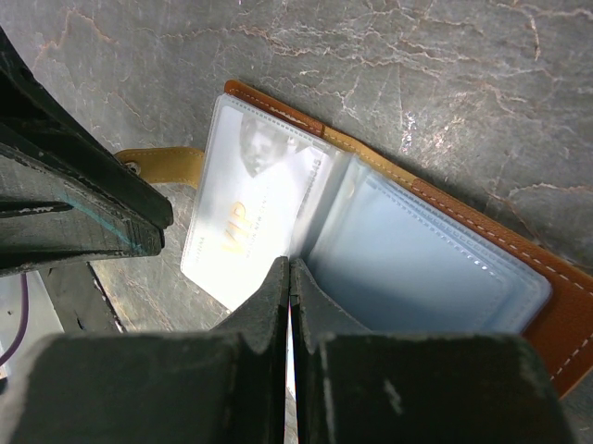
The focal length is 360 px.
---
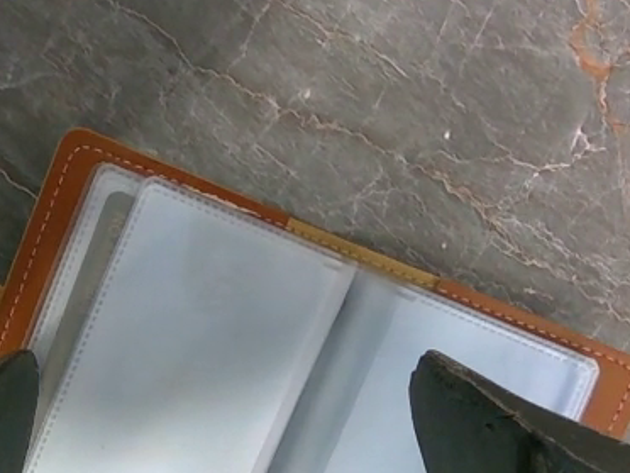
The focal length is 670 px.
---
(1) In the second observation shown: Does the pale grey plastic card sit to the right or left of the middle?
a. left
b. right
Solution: a.
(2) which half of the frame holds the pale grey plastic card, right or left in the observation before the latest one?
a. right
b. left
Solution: a.
